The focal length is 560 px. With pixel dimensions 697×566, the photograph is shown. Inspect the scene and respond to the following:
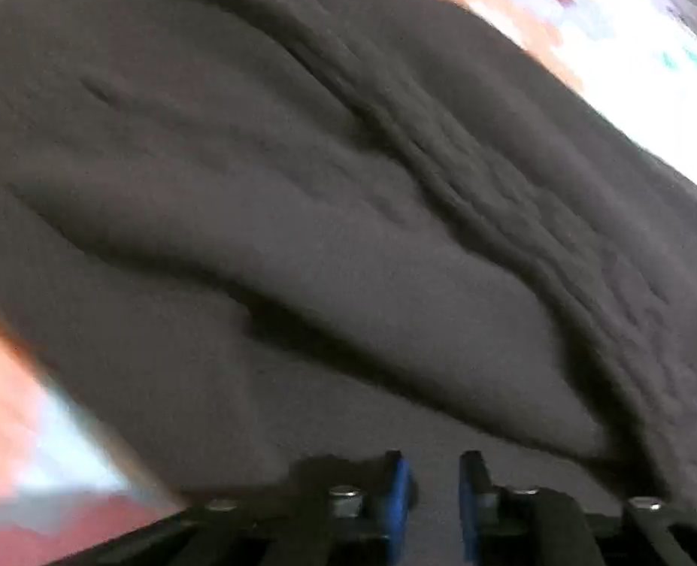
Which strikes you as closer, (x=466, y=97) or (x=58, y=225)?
(x=58, y=225)

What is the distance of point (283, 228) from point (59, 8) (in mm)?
194

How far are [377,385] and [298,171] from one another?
9.6 centimetres

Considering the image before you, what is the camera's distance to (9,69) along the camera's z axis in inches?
8.66

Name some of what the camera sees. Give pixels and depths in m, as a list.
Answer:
- dark brown garment (308, 209): 0.213 m

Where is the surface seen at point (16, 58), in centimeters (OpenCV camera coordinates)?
(-16.6, -11.2, 22.4)

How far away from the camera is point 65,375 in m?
0.169

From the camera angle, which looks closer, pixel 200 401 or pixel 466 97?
pixel 200 401

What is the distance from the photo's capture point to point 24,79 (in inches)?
8.63

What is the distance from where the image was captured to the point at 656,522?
7.4 centimetres

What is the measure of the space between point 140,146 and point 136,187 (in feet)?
0.091

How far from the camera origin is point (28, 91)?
0.217 meters

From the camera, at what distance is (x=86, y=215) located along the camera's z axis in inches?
7.35

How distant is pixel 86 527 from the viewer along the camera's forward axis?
15.0 centimetres

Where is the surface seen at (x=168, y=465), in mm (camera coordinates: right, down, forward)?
(-57, 55, 161)

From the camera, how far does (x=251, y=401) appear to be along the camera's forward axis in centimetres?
17.3

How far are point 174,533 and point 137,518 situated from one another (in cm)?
8.7

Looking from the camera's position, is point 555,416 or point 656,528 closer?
point 656,528
